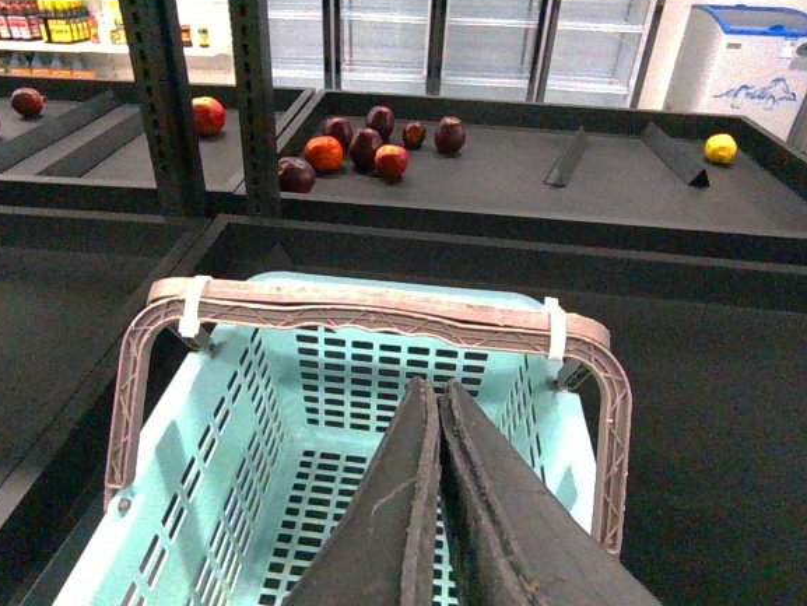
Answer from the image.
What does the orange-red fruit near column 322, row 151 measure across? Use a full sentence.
The physical width of the orange-red fruit near column 322, row 151 comes out to 0.093 m.
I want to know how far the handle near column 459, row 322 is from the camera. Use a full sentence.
In camera coordinates, the handle near column 459, row 322 has a depth of 0.307 m.
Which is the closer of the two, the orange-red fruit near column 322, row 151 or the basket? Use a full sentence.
Between the basket and the orange-red fruit near column 322, row 151, the nearer to the camera turns out to be the basket.
